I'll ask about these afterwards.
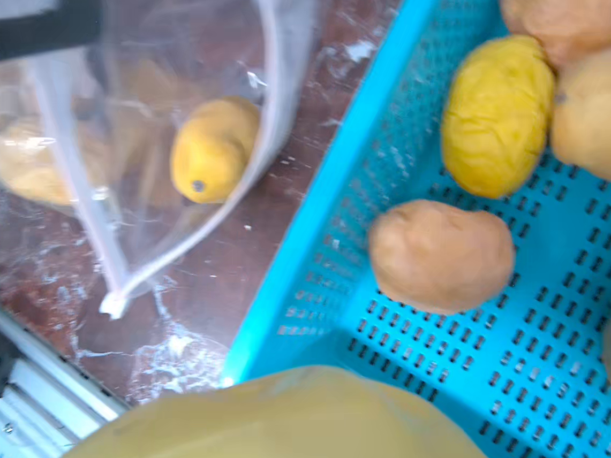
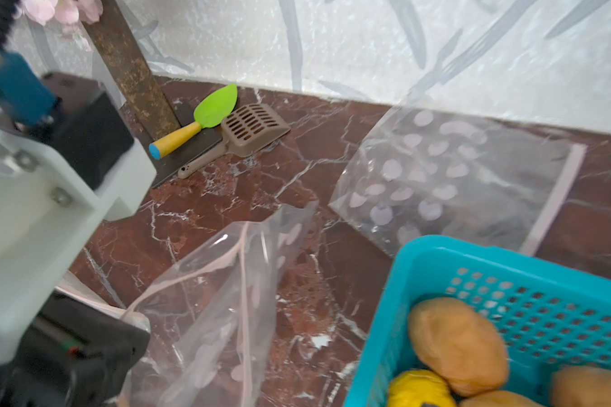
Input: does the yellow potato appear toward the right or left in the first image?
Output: right
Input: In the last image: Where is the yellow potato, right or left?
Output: right
